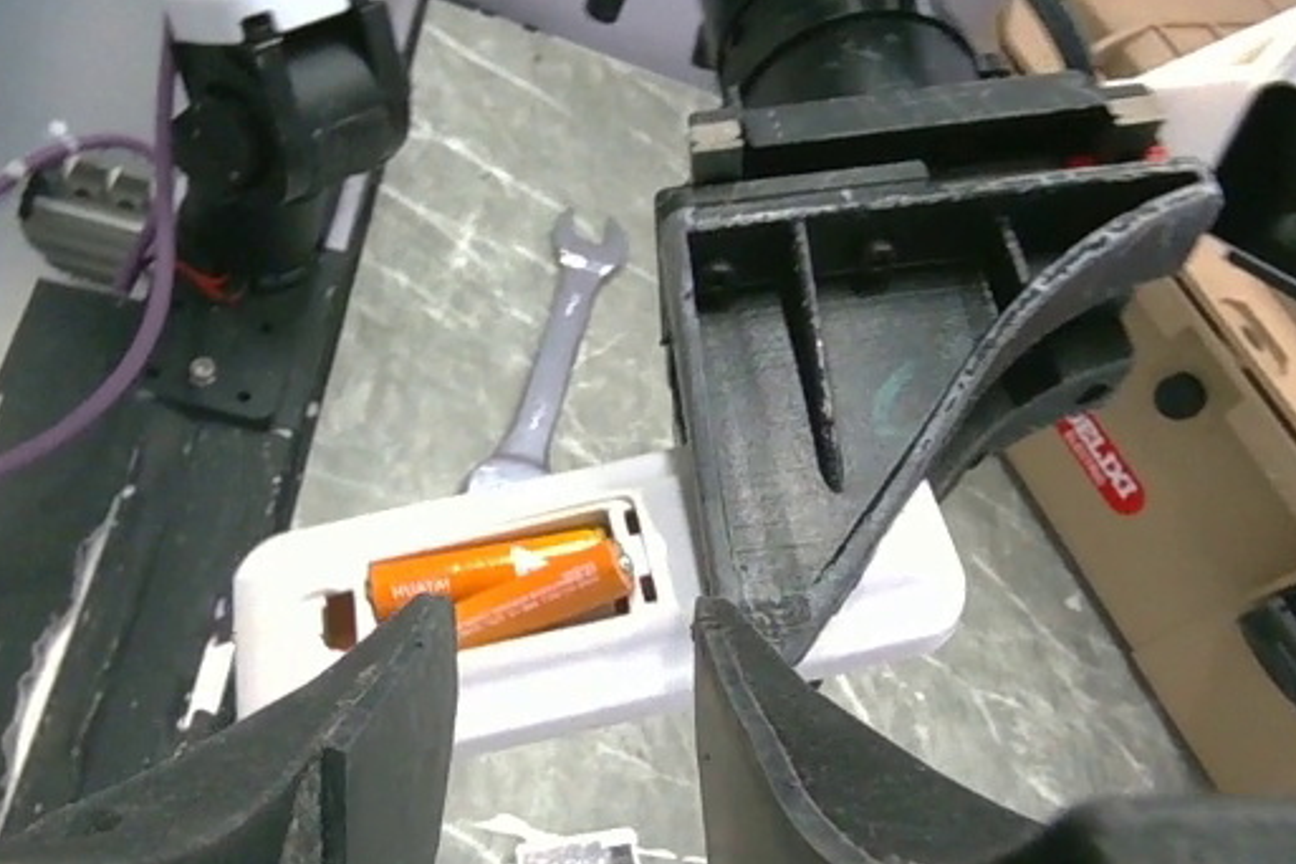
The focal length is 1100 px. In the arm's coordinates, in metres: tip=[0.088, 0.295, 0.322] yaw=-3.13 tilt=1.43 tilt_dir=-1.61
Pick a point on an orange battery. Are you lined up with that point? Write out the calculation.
Orange battery: at (438, 567)
Going straight down, the gripper lands at: (477, 733)
Error right in the image ≈ -0.010 m
Error up in the image ≈ 0.029 m
Image right, in the arm's axes = (cos(yaw), sin(yaw)) = (cos(-3.13), sin(-3.13)) = (-1.000, -0.012)
Image up, in the arm's axes = (-sin(yaw), cos(yaw)) = (0.012, -1.000)
Move = error right × image right + error up × image up = -0.010 × (-1.000, -0.012) + 0.029 × (0.012, -1.000) = (0.010, -0.029) m
New position = tip + move = (0.088, 0.295) + (0.010, -0.029) = (0.098, 0.266) m
Length of the move = √(0.010² + (-0.029)²) = 0.031 m
Lined up (within 0.02 m)? 0.031 ≥ 0.02, so no
